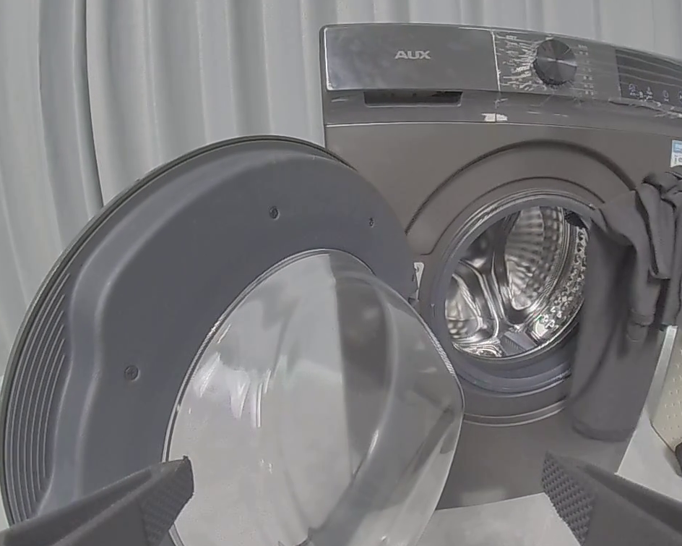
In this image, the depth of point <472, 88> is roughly 16.2 inches.
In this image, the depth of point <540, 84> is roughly 16.0 inches.
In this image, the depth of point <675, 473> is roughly 24.1 inches.
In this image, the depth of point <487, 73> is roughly 16.0 inches.
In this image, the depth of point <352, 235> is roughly 12.8 inches.
